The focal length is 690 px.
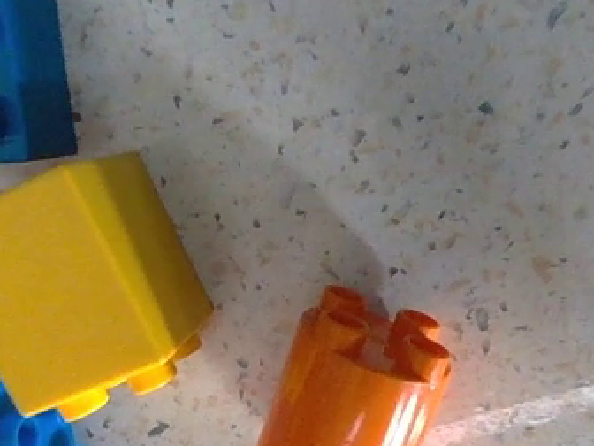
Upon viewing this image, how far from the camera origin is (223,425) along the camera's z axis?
159 mm

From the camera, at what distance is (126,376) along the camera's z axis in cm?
12.6

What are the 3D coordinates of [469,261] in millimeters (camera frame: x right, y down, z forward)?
(36, 8, 143)

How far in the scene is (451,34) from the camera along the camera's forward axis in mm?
137

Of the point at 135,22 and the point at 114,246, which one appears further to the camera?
the point at 135,22

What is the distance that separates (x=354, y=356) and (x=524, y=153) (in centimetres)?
5.3

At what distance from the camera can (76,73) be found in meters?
0.151

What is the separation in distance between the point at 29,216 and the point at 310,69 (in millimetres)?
60

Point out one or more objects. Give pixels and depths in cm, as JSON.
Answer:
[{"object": "round orange brick", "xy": [350, 415], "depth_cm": 12.5}, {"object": "yellow brick", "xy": [64, 282], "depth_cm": 12.5}]

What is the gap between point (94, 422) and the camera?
0.165 meters

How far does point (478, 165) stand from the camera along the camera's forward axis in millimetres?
140

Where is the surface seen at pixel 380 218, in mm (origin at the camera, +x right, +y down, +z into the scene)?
(18, -1, 145)

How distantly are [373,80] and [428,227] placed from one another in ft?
0.103

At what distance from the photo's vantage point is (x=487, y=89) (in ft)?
0.450

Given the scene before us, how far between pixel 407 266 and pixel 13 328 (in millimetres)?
77

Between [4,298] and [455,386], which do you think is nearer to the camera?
[4,298]

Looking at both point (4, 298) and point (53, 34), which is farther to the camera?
point (53, 34)

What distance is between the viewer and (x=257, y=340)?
0.506 feet
